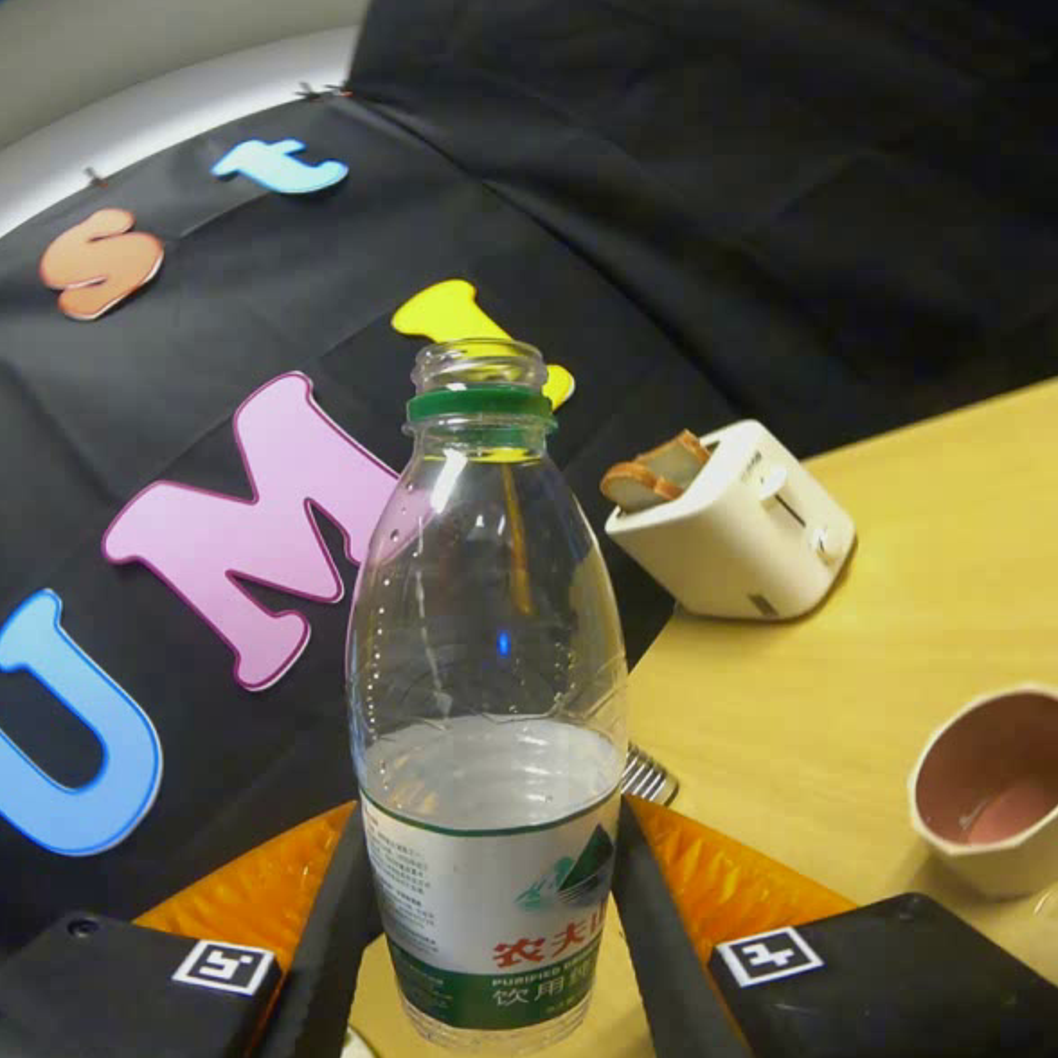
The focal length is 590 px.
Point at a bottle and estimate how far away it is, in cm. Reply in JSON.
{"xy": [486, 708], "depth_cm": 10.1}
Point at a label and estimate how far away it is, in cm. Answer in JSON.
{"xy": [499, 931], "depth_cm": 9.8}
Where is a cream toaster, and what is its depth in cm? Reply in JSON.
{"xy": [742, 526], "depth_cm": 45.6}
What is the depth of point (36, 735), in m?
0.495
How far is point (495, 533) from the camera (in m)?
0.105
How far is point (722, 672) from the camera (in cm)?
53.9
